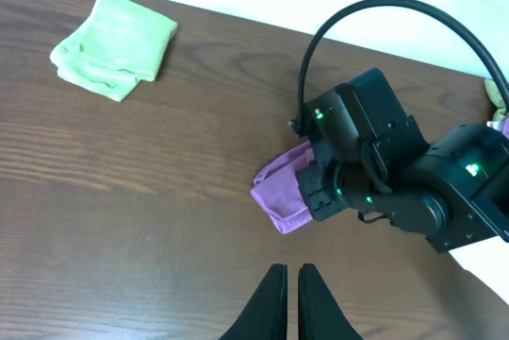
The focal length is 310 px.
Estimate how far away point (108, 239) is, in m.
0.411
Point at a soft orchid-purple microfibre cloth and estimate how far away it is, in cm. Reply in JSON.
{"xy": [274, 192], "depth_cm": 46.6}
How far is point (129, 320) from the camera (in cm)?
39.1
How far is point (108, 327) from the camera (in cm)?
38.3
